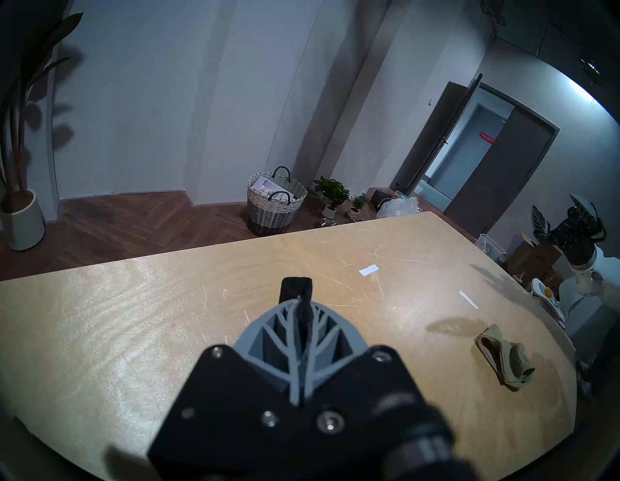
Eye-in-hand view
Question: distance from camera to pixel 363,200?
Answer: 236.9 cm or so.

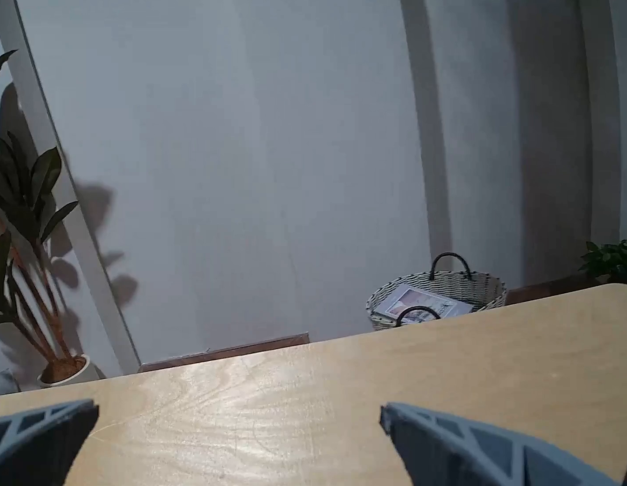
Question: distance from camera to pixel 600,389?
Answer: 27.3 cm or so.

